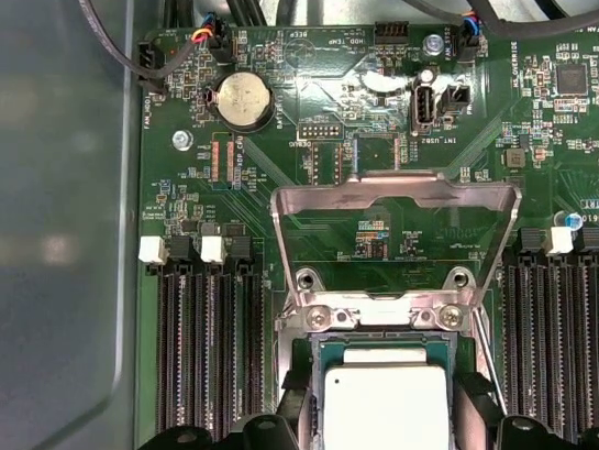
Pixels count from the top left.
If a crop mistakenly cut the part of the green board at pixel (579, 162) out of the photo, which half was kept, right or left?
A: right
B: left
B
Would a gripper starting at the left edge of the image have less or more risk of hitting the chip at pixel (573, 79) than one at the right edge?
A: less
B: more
A
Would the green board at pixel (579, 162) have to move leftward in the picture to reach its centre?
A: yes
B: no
A
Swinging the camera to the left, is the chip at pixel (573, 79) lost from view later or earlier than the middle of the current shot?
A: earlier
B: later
A
